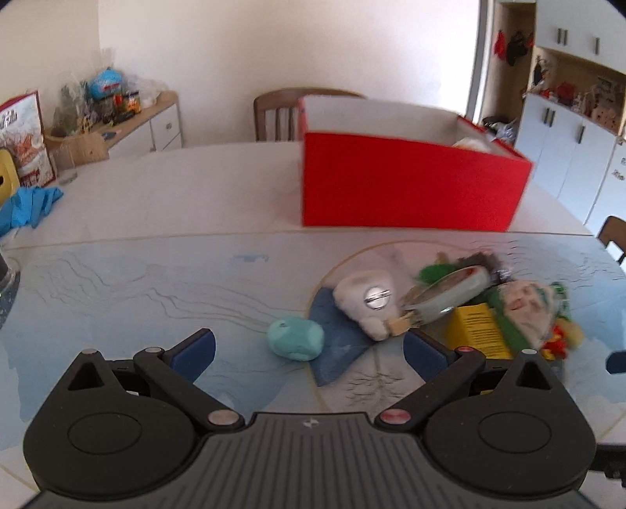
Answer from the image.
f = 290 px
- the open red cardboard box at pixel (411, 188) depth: 29.3 centimeters.
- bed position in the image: No bed visible.
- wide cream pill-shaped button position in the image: Not found.
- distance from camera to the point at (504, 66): 201.4 centimeters.
